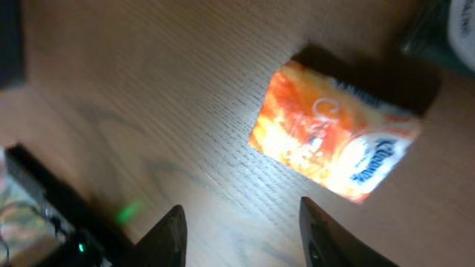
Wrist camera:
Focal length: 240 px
- Does the orange tissue pack stretch wider than 2 inches?
= Yes.
- From this vantage point, how far off is the orange tissue pack? Use inches. Number only.
= 4.7
